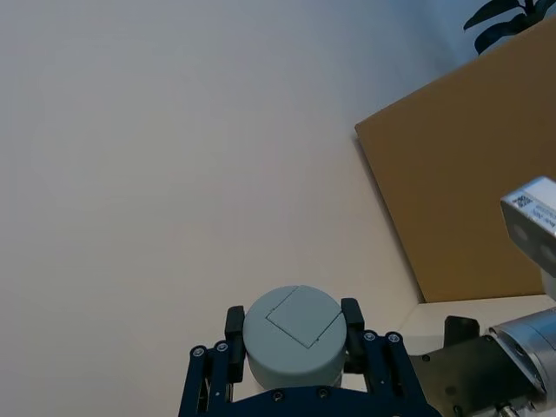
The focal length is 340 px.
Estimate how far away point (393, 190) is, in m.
0.890
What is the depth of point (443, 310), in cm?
82.9
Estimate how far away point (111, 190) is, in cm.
48.1
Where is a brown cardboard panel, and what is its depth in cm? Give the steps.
Position in the image: (469, 192)
Edges: (455, 70), (455, 300)
Apparent span = 300 - 70 = 230 px
Physical span ≈ 54.4 cm
Distance from the camera = focal length * physical span / apparent span = 340 * 54.4 / 230 = 80.4 cm
